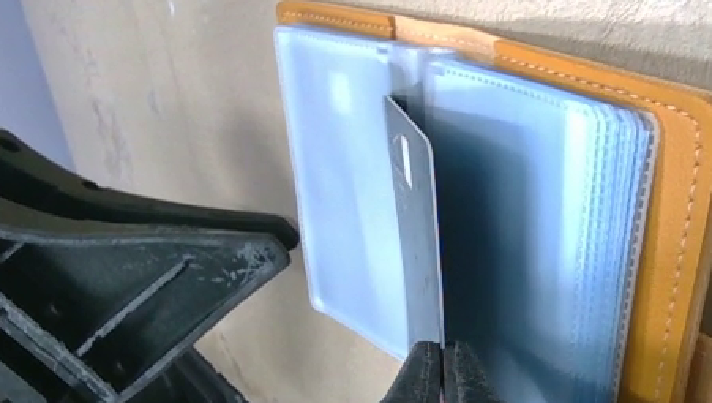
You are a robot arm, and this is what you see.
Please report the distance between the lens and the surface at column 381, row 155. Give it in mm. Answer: 179 mm
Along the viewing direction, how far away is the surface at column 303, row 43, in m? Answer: 0.196 m
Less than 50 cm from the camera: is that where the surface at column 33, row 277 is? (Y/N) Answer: Y
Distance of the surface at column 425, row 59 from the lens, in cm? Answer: 15.3 cm
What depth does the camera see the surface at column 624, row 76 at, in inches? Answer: 4.2 in
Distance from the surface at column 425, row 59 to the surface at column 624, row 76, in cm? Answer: 5.5 cm
